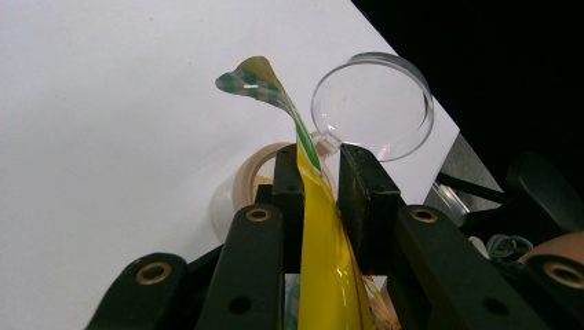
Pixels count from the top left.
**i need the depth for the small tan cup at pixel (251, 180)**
20.4 cm

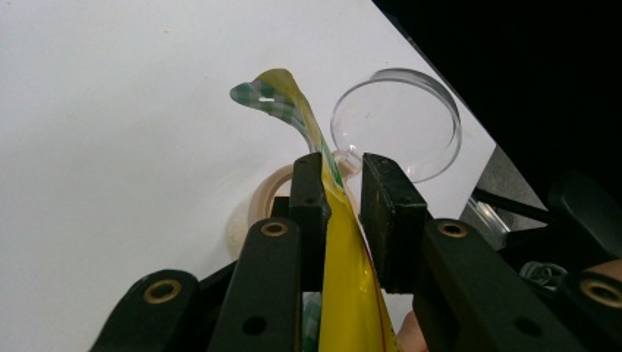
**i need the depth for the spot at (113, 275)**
23.3 cm

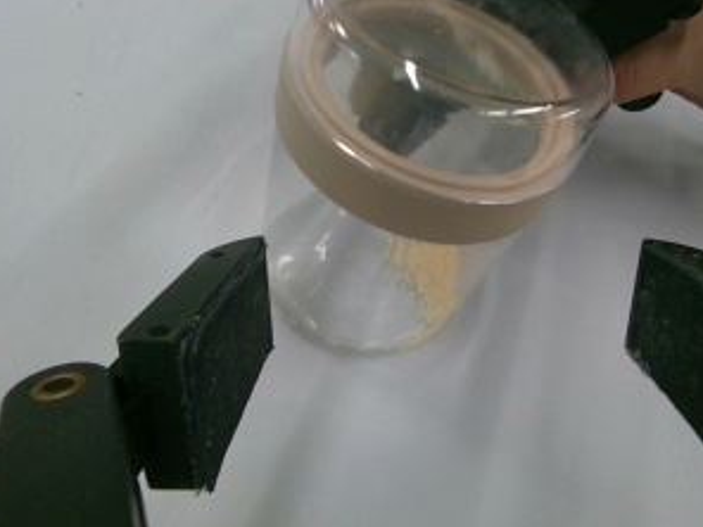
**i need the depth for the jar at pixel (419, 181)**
12.2 cm

